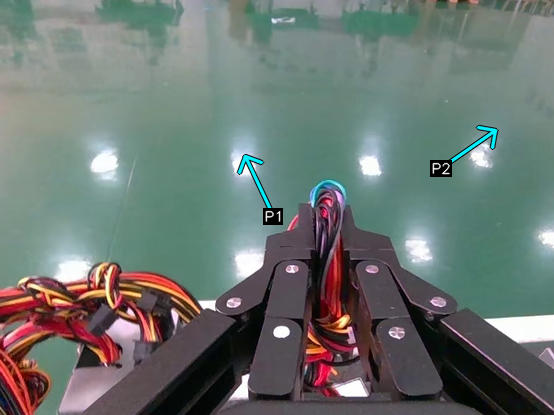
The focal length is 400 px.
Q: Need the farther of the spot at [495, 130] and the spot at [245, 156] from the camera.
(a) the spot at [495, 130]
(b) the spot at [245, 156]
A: a
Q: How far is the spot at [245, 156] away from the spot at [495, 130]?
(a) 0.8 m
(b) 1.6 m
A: b
